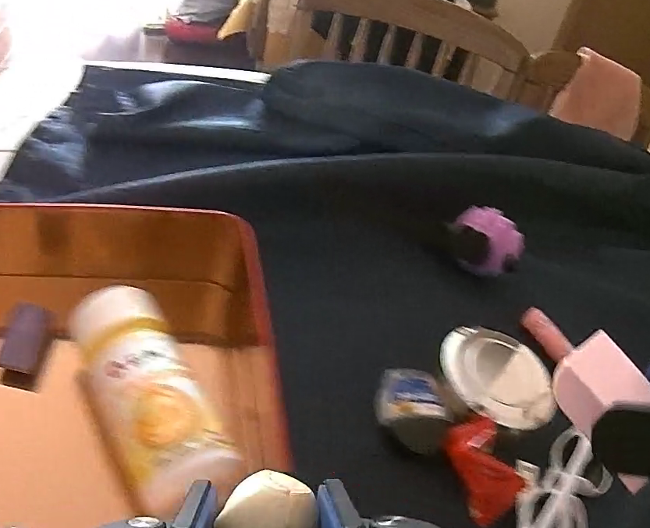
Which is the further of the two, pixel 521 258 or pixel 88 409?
pixel 521 258

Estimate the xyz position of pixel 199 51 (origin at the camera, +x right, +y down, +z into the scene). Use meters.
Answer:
(-0.533, -0.961, 2.451)

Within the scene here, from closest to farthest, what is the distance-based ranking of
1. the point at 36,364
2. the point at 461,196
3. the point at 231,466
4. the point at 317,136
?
1. the point at 231,466
2. the point at 36,364
3. the point at 461,196
4. the point at 317,136

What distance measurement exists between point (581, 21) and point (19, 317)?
8.092 feet

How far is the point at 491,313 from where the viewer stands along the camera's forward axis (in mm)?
409

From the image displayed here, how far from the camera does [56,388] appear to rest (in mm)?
273

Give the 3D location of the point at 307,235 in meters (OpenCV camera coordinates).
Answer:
(-0.012, -0.020, 0.407)

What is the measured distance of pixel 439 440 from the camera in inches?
11.97

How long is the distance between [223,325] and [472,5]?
2.108 meters

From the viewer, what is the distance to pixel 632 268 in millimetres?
506

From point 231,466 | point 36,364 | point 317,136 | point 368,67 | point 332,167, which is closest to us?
point 231,466

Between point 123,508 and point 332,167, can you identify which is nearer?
point 123,508

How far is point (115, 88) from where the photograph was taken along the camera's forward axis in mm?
504

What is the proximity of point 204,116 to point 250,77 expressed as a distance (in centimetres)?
11.9

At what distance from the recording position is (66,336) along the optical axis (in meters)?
0.299

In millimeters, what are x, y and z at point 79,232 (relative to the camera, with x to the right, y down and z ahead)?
(-133, -20, 299)

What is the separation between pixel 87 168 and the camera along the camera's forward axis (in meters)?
0.422

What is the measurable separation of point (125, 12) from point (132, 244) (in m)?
3.045

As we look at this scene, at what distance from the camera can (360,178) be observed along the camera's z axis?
0.416 metres

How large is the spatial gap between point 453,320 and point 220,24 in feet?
7.607

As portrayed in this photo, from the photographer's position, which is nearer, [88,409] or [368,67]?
[88,409]

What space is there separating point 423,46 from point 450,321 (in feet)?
2.932

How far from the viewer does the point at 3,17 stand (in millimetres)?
2568
